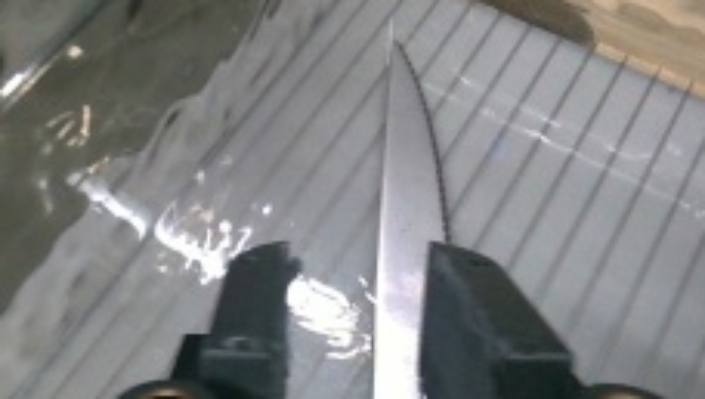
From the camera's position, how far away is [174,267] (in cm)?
18.0

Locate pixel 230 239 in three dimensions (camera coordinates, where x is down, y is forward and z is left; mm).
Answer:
(11, 185, 34)

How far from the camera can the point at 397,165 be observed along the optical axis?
19.7 centimetres

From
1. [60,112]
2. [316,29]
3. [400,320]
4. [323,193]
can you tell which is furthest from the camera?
[316,29]

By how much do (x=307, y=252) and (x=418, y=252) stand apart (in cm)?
3.0

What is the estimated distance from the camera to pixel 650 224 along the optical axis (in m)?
0.194

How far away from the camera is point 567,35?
0.226m

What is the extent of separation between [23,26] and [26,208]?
1.62 inches

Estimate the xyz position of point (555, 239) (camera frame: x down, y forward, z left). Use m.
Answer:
(0.011, 0.190, -0.055)

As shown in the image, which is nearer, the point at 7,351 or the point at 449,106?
the point at 7,351

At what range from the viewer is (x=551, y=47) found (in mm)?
223

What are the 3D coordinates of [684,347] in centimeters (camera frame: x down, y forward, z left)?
(3.8, 17.7, -8.4)

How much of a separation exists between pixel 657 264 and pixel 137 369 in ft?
0.461

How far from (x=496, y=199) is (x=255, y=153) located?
0.071 meters

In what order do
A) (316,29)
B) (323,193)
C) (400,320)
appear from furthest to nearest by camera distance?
(316,29) > (323,193) > (400,320)

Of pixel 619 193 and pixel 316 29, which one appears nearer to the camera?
pixel 619 193

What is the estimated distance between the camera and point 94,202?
0.167 meters

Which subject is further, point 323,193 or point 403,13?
point 403,13

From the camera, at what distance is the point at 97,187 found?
166mm

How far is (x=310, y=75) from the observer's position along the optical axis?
21.4 centimetres

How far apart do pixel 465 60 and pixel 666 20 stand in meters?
0.058

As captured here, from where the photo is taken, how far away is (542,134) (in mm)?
207
